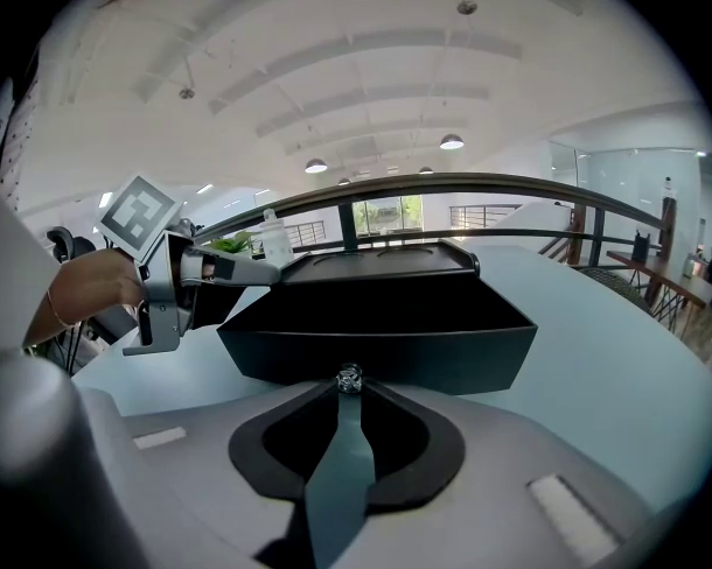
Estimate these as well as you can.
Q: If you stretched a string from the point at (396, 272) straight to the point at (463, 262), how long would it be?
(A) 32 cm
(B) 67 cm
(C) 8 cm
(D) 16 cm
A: C
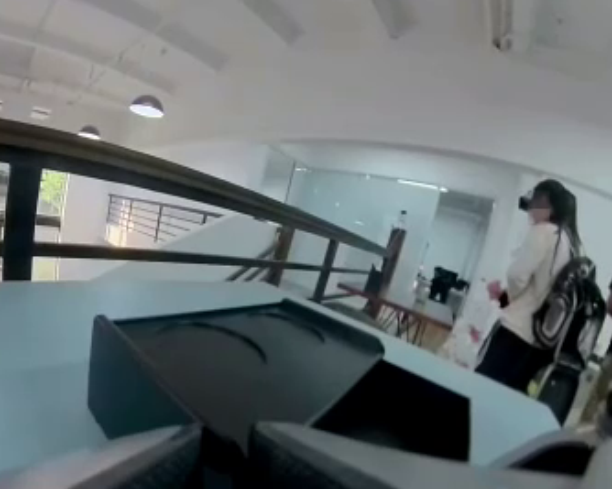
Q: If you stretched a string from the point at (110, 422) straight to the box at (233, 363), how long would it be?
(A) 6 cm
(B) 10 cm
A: B
